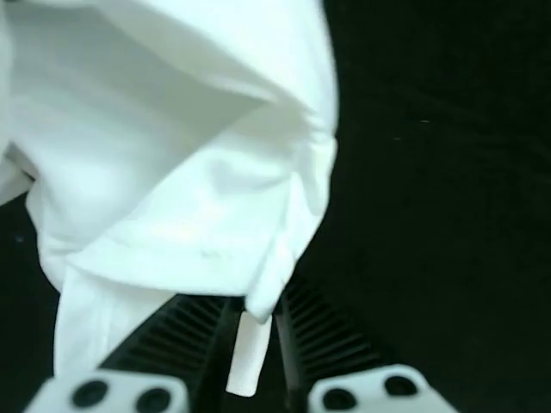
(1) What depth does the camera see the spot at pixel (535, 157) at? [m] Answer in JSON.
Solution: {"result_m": 0.145}
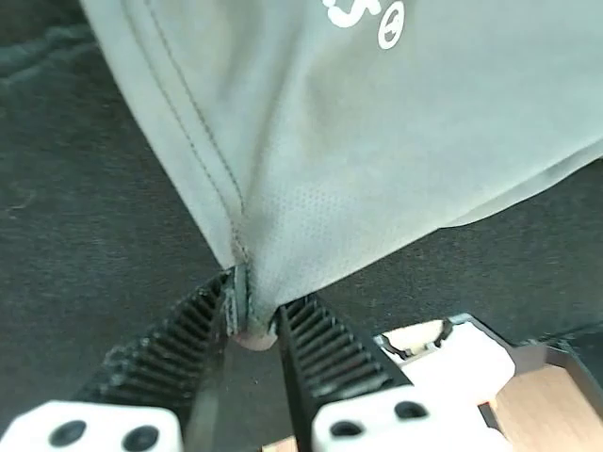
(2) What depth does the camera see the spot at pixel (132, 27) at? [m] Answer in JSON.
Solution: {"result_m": 0.143}
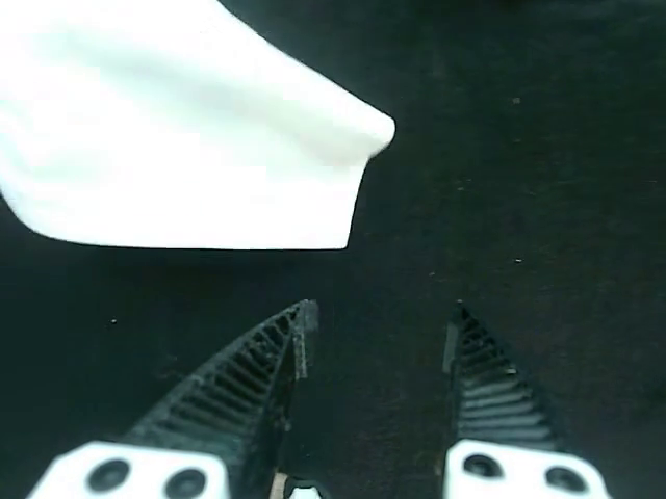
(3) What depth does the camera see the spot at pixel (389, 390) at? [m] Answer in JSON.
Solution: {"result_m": 0.208}
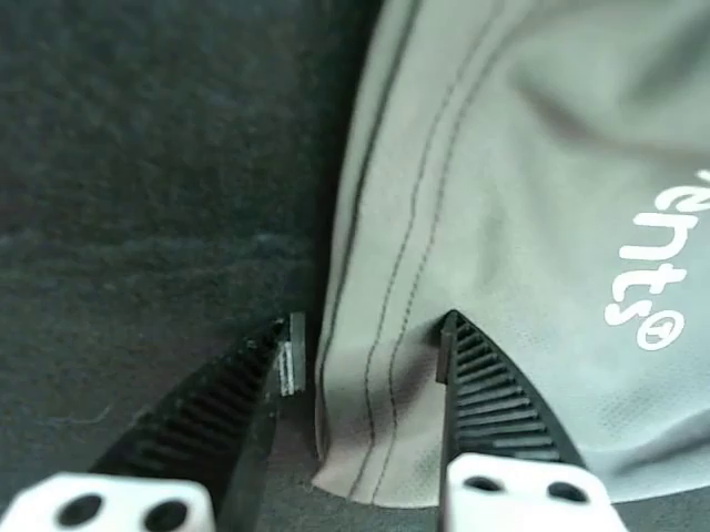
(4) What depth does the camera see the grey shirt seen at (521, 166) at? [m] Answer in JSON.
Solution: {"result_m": 0.111}
